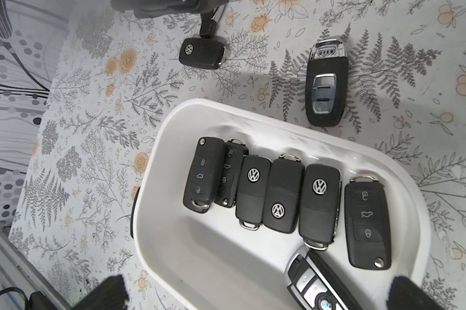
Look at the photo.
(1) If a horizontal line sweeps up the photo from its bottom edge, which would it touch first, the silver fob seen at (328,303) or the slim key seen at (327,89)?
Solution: the silver fob
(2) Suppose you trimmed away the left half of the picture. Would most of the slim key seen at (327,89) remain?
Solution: yes
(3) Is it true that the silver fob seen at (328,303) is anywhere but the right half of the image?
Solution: no
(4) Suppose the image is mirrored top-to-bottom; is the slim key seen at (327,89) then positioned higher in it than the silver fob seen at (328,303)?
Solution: no
